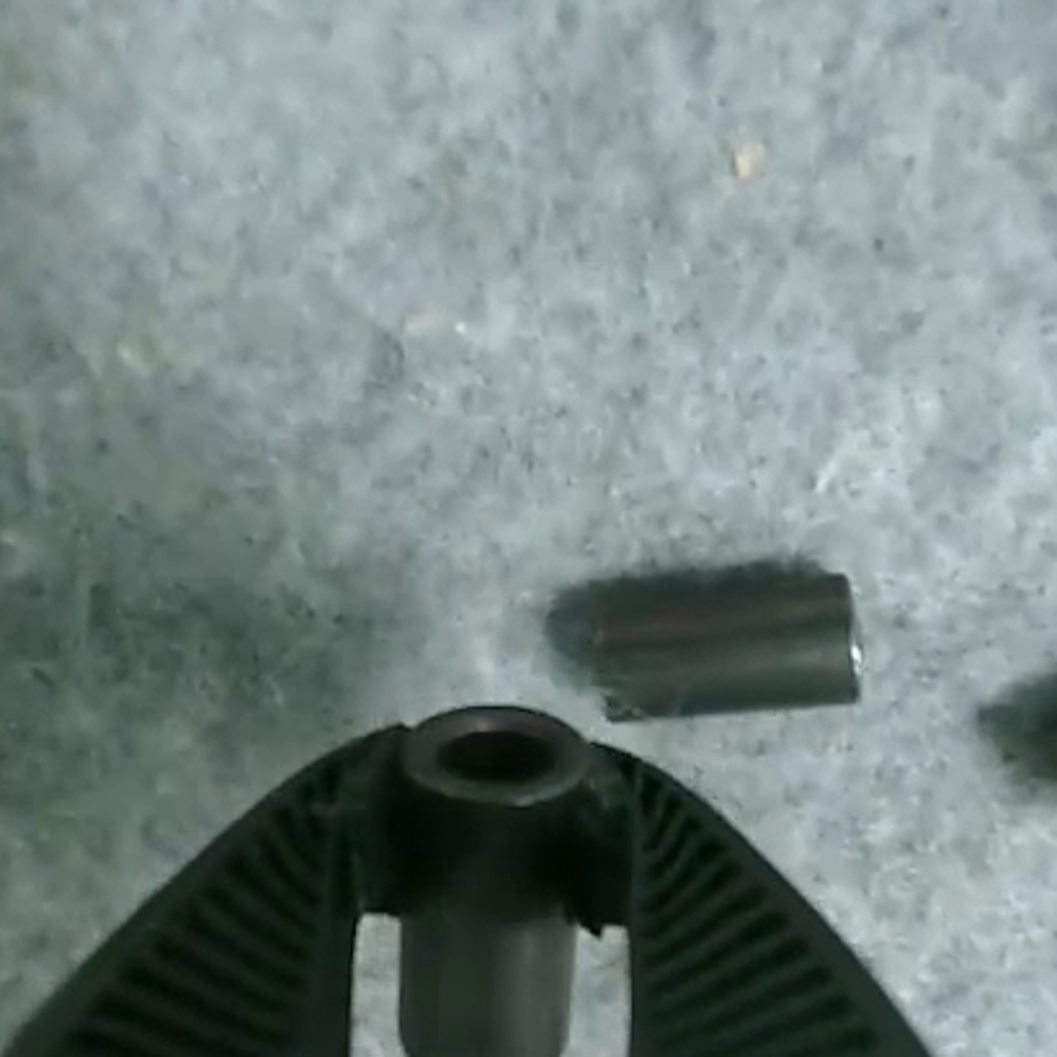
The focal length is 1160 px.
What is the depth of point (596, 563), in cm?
16.2
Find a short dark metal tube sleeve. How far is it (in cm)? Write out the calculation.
Pixel: (457, 952)
Endpoints: (406, 898), (565, 898)
Size in pixels = 565 - 406 = 159 px
Real size ≈ 1.5 cm
Distance = focal length · real size / size in pixels = 1160 · 1.5 / 159 = 10.9 cm
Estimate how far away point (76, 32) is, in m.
0.157
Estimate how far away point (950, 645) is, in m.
0.158
